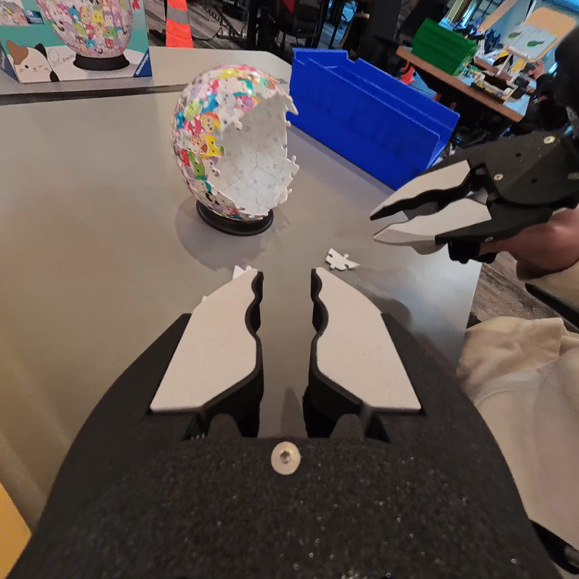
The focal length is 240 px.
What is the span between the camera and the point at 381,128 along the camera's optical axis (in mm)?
394

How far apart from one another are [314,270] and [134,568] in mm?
105

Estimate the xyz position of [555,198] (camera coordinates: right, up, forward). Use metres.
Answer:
(0.189, 0.065, 0.173)

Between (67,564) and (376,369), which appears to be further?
(376,369)

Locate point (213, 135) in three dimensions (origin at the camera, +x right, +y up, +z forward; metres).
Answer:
(-0.057, 0.117, 0.184)

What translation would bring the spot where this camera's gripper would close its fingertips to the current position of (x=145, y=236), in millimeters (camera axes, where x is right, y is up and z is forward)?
(-140, 42, 94)

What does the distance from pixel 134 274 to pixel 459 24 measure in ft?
19.26

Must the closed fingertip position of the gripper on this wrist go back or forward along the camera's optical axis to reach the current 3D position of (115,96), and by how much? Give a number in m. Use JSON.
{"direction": "forward", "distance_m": 0.216}

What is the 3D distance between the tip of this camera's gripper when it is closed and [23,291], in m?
0.20

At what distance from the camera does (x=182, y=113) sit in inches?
7.46

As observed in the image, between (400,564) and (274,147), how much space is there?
326mm

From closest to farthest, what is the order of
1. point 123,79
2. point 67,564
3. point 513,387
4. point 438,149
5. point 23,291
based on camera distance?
point 67,564 < point 23,291 < point 513,387 < point 123,79 < point 438,149

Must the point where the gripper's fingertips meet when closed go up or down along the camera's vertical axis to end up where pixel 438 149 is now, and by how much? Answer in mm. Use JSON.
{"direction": "up", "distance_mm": 274}

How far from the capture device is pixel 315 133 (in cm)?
46.6

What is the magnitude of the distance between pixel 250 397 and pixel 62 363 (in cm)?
16.8

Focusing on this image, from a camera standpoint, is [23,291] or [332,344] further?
[23,291]

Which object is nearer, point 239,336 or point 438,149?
point 239,336

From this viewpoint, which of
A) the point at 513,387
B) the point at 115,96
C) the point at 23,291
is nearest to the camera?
the point at 23,291

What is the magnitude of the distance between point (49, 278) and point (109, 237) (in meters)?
0.06

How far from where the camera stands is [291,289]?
0.824 feet

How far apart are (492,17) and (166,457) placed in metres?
3.18

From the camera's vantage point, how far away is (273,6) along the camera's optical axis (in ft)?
7.13

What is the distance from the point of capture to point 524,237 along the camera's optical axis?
0.21 m

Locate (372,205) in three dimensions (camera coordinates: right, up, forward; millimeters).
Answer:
(134, 137, 394)

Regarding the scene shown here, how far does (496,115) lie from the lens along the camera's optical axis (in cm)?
134.3

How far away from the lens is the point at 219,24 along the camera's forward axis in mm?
3078

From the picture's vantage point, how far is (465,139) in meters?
2.76
